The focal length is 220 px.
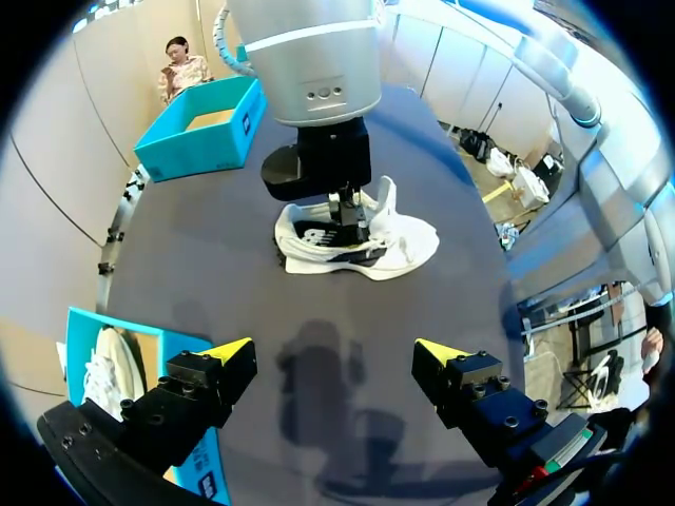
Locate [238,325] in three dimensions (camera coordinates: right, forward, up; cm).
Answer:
(-16.3, 34.0, -11.3)

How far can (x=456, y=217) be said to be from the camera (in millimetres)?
475

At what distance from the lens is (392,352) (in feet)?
1.119

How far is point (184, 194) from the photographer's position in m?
0.449

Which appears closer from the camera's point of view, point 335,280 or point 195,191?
point 335,280

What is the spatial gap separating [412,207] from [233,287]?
0.408 meters

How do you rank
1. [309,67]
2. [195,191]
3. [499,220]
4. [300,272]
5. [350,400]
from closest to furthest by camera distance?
[309,67] < [350,400] < [300,272] < [195,191] < [499,220]

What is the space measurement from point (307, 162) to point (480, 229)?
1.566ft

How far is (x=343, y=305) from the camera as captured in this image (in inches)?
14.59

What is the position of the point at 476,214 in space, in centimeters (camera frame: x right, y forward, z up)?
(36.4, 48.8, 11.3)

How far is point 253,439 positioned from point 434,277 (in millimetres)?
441

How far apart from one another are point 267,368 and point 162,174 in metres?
0.563

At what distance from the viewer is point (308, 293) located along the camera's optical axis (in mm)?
375

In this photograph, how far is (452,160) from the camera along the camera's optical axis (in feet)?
1.886

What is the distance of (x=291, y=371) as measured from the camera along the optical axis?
0.317 metres

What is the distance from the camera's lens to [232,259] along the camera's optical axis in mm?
389

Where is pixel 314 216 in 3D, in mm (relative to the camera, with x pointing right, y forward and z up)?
(-34, 358, 68)

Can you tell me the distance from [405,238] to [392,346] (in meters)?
0.181

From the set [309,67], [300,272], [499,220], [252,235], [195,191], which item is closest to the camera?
[309,67]

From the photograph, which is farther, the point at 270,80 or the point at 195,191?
the point at 195,191

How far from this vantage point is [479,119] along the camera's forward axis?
5.692 feet

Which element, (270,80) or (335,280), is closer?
(270,80)

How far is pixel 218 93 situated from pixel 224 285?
695 millimetres
